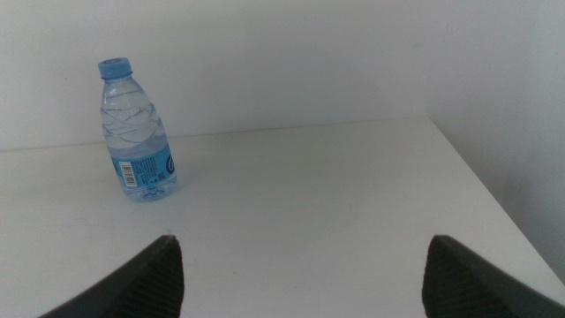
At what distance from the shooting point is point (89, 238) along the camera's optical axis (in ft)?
1.395

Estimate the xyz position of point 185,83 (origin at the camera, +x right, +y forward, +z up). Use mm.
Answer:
(-138, 608, 118)

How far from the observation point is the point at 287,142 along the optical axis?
1.952 feet

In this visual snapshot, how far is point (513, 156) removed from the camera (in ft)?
2.148

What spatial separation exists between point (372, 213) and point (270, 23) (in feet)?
1.011

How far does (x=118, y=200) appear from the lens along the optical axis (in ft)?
1.610

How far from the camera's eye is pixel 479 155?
66.6 centimetres

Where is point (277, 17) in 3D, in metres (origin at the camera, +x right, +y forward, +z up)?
(0.001, 0.560, 0.201)

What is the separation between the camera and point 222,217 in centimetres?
43.7

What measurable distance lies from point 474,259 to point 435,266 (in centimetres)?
1.3

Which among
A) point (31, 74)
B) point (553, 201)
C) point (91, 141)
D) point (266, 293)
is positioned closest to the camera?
point (266, 293)

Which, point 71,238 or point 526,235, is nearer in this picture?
point 71,238

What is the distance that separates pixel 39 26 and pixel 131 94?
254 millimetres

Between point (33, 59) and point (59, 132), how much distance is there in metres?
0.118

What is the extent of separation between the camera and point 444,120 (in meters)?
0.636

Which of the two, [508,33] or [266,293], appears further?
[508,33]

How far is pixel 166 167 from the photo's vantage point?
0.476m

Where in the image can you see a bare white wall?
[353, 61]
